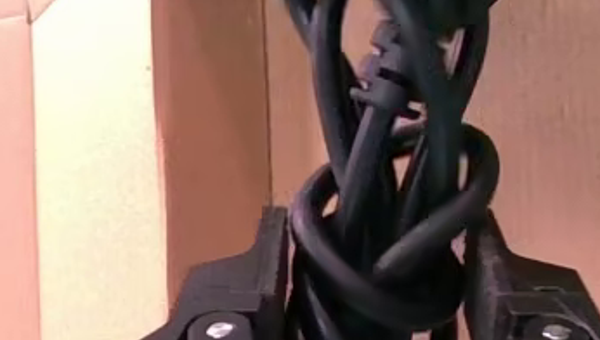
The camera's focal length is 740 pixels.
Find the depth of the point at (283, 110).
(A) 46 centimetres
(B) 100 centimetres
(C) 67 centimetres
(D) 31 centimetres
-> (D) 31 centimetres
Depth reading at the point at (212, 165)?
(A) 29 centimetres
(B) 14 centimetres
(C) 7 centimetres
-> (A) 29 centimetres
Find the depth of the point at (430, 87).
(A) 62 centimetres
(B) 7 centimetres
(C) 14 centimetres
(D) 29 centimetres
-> (C) 14 centimetres
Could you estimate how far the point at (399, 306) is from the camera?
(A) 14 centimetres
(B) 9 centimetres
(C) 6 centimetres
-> (A) 14 centimetres
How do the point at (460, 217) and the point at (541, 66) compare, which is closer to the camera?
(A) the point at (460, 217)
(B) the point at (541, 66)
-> (A) the point at (460, 217)
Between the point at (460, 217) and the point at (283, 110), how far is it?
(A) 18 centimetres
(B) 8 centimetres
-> (A) 18 centimetres
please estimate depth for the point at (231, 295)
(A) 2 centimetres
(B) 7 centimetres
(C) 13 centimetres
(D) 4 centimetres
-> (C) 13 centimetres
